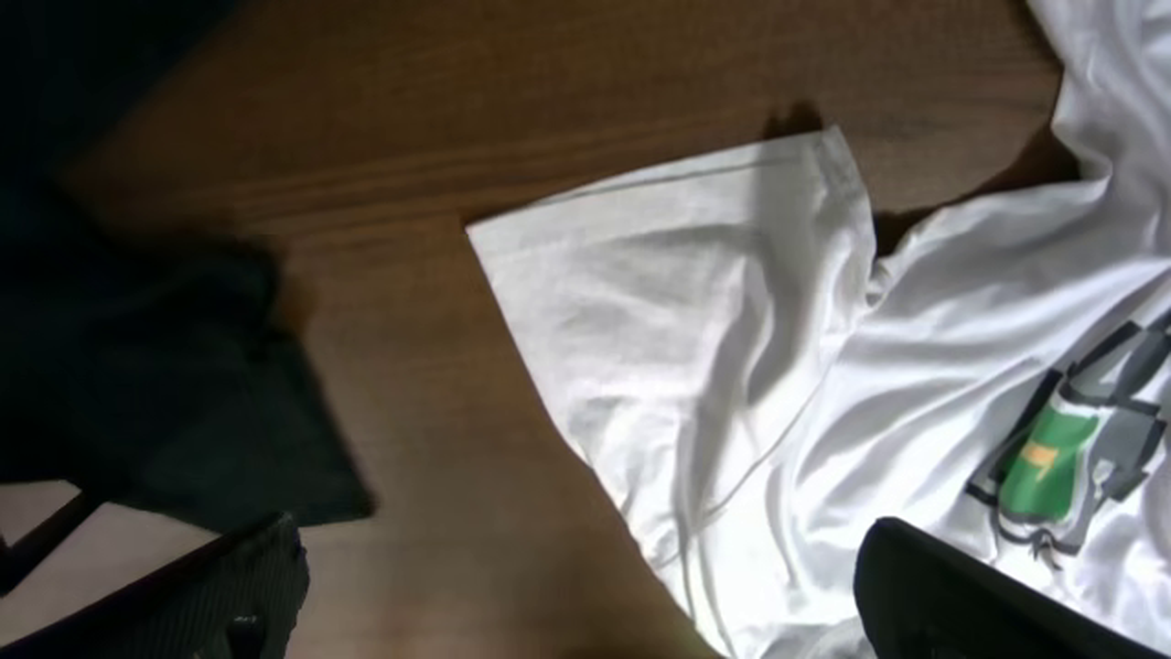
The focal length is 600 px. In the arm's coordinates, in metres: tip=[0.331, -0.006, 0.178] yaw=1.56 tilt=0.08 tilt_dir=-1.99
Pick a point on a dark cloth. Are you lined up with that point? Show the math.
Dark cloth: at (165, 409)
Spot straight below the gripper: (614, 244)
Offset right in the image ≈ -0.250 m
Offset up in the image ≈ -0.103 m
Image right, in the arm's axes = (cos(yaw), sin(yaw)) = (cos(1.56), sin(1.56)) = (0.011, 1.000)
Image up, in the arm's axes = (-sin(yaw), cos(yaw)) = (-1.000, 0.011)
Move = offset right × image right + offset up × image up = -0.250 × (0.011, 1.000) + (-0.103) × (-1.000, 0.011) = (0.100, -0.251) m
Target = tip + move = (0.331, -0.006) + (0.100, -0.251) = (0.431, -0.257) m
Length of the move = √(0.100² + (-0.251)²) = 0.270 m
Lined up (within 0.02 m)? 0.270 ≥ 0.02, so no
